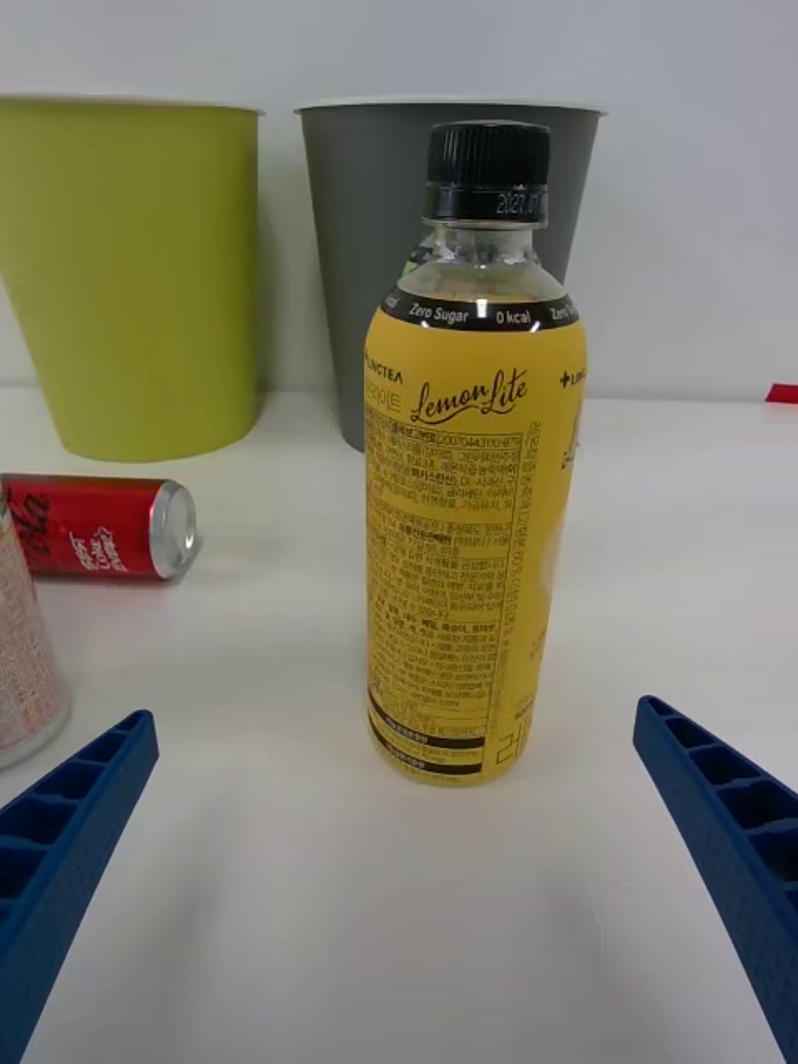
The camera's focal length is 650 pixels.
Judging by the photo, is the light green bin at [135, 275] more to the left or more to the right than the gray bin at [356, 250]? left
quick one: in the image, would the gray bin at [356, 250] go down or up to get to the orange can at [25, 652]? down
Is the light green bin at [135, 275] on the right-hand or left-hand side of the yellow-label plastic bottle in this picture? left
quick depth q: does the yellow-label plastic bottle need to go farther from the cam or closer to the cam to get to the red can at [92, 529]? farther
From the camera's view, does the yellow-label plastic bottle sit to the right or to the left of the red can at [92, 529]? right
